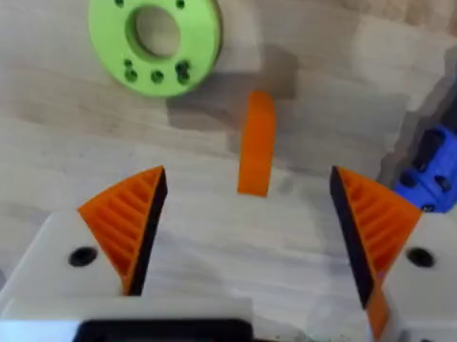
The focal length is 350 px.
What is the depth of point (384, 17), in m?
0.248
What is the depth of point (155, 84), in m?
0.254
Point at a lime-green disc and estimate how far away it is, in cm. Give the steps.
Position in the image: (159, 76)
Endpoints: (94, 48), (218, 48)
Apparent size = 218 - 94 = 124 px
True size ≈ 8.6 cm
Depth = focal length · true size / apparent size = 350 · 8.6 / 124 = 24.3 cm
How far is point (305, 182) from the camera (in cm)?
32.0
